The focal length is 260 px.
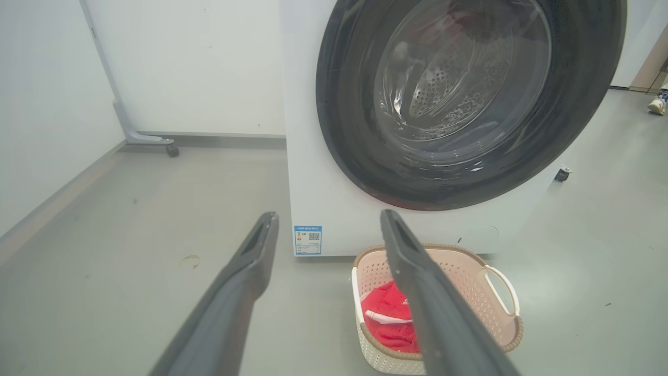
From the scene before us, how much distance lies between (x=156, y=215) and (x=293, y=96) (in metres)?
0.697

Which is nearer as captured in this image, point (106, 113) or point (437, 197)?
point (437, 197)

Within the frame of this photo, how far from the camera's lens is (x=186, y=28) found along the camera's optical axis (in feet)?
2.902

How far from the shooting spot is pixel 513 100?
0.435 metres

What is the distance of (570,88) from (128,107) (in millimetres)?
1447

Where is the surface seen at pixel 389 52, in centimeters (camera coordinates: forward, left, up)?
(39.6, -8.3, 22.9)

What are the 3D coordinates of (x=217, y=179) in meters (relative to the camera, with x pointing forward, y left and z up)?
(1.014, 0.473, 0.079)

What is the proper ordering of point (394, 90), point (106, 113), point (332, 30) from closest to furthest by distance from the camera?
point (332, 30) → point (394, 90) → point (106, 113)

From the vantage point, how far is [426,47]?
0.408 m

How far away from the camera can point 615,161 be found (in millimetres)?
1327

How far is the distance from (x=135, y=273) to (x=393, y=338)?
2.174 ft

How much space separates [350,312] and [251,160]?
809 millimetres

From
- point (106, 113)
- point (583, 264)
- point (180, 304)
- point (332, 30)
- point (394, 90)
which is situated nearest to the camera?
point (332, 30)

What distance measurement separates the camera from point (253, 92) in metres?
1.040

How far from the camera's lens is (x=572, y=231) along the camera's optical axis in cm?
86.4

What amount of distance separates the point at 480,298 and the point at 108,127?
142.1cm

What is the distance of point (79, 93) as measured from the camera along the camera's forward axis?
0.848 meters

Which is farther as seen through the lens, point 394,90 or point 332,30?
point 394,90

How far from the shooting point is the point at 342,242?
65.8cm

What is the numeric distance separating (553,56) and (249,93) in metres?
0.979

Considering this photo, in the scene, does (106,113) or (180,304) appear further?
(106,113)

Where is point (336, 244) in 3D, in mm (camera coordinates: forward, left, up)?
(662, -3, -116)

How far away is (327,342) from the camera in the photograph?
543 millimetres
